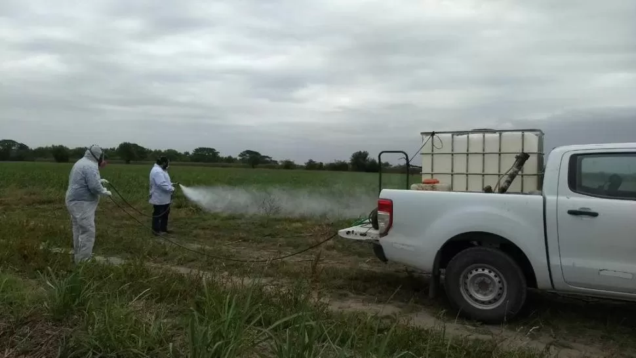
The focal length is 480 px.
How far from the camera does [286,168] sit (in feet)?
202

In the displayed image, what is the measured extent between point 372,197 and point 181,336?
12.6 meters

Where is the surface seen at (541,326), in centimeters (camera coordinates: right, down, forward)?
(227, 150, 489)

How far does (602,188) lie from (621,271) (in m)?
0.80

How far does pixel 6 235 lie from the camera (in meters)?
8.12

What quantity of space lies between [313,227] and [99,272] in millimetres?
6563

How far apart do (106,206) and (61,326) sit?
13.3 metres

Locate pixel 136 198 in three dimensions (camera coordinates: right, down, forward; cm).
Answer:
(-673, 72, 1781)

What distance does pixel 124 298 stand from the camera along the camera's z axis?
13.5 ft

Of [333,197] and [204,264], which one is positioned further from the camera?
[333,197]

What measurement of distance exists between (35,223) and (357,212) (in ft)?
25.6

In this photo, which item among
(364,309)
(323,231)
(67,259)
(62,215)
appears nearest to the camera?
(364,309)

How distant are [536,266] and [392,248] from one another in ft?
5.04

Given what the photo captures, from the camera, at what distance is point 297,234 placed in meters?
10.6

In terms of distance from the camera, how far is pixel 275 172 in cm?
5247

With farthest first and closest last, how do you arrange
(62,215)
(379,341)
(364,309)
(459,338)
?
(62,215) → (364,309) → (459,338) → (379,341)

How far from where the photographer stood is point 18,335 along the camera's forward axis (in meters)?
3.35

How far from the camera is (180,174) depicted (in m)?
39.0

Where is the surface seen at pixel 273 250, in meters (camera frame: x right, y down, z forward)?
(-0.85, 1.35, 9.15)

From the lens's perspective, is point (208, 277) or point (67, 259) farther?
point (67, 259)

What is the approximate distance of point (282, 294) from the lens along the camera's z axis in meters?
4.58

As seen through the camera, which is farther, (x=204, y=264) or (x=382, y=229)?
(x=204, y=264)

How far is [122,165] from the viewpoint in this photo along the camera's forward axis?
61.8m
